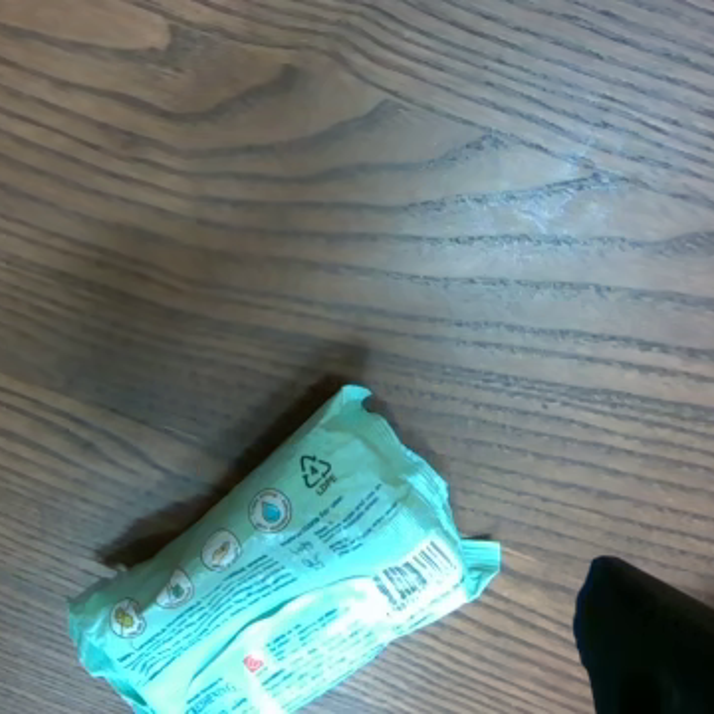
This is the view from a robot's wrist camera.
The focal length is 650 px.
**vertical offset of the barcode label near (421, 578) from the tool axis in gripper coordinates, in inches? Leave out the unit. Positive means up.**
-2.9

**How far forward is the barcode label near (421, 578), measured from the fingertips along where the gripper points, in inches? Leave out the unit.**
3.0

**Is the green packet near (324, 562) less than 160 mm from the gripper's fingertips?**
Yes.

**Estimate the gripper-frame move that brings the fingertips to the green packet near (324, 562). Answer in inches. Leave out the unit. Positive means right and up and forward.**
[0.7, -2.7, 3.0]

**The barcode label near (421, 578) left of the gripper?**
No.

